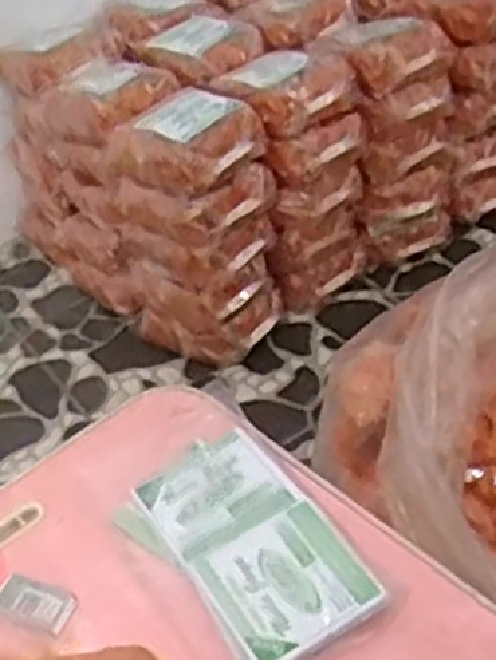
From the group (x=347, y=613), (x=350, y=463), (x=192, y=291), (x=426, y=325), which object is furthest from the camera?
(x=192, y=291)

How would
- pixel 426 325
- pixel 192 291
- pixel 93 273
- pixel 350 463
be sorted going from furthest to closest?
pixel 93 273 → pixel 192 291 → pixel 350 463 → pixel 426 325

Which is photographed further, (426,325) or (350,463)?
(350,463)

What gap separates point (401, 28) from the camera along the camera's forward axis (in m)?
1.085

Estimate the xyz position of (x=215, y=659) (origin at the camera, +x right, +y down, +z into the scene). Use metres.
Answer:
(-0.020, 0.199, 0.589)

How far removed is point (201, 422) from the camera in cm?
73.1

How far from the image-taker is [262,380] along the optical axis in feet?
3.662

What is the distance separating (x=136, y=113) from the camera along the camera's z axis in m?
1.091

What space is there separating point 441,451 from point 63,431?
0.567 meters

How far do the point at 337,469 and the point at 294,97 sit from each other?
0.443m

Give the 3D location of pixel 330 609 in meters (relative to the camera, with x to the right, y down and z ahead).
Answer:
(0.050, 0.170, 0.592)

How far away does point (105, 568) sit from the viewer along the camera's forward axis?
0.657 m

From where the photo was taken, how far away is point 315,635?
582mm

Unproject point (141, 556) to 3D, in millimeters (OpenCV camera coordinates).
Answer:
(-71, 152, 659)

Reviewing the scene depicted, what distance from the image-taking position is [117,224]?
1136 millimetres

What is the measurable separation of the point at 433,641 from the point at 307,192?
2.073 ft

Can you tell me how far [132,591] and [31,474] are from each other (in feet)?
0.486

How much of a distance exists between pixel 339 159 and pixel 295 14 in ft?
0.637

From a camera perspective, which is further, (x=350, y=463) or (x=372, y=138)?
(x=372, y=138)

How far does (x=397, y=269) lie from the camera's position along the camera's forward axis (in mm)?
1229

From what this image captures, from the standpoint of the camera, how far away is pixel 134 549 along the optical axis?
66.5 cm

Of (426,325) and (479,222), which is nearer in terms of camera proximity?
(426,325)

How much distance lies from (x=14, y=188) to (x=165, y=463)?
2.409ft
